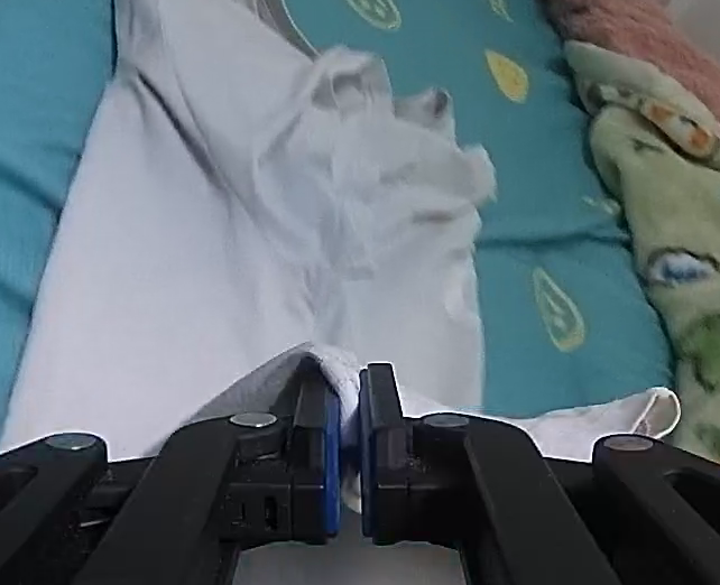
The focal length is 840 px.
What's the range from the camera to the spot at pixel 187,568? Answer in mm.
Roughly 73 millimetres
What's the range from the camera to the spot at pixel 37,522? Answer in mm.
Roughly 79 millimetres
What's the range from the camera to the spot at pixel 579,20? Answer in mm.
Roughly 1033 millimetres
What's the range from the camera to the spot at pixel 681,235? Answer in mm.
Roughly 819 millimetres
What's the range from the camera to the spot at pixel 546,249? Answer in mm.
Roughly 756 millimetres
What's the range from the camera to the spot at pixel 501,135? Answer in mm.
Roughly 795 millimetres
